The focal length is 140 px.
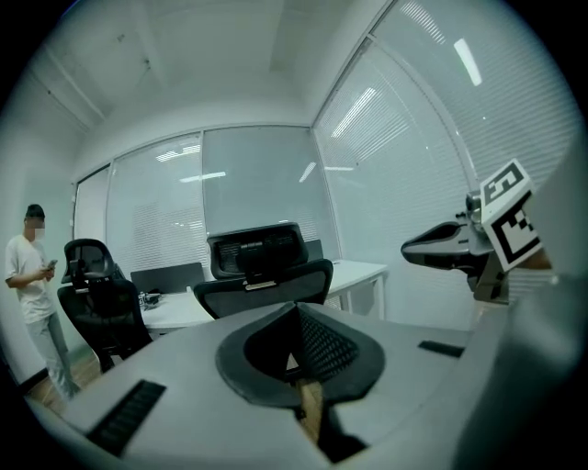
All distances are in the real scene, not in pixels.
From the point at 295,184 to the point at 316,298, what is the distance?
3.916ft

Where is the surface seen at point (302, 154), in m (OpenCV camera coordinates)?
(0.097, -0.935, 1.476)

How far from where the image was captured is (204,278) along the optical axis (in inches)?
43.42

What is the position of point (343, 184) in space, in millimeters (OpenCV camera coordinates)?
(465, -487, 1237)

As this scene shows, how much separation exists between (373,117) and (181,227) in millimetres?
1836

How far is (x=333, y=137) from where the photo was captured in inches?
47.11

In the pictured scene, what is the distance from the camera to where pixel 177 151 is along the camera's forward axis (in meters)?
1.10

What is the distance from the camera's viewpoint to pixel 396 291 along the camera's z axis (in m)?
0.83

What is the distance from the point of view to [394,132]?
0.64m

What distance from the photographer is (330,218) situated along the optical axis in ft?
4.87

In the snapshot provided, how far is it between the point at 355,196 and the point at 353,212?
14.1 cm

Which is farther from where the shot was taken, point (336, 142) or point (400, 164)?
point (336, 142)

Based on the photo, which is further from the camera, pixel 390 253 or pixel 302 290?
pixel 390 253

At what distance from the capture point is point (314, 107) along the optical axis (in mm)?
1351

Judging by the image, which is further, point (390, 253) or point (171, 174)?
point (171, 174)

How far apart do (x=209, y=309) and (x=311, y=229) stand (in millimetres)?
1143

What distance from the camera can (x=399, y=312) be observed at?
0.80 metres
